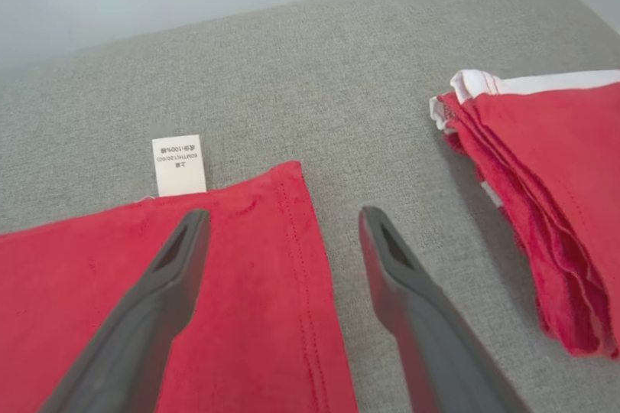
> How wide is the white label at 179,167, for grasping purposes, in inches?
1.0 in, roughly.
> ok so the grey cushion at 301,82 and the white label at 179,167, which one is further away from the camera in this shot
The grey cushion, by depth.
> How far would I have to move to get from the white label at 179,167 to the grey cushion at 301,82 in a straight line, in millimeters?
Estimated: 108 mm.
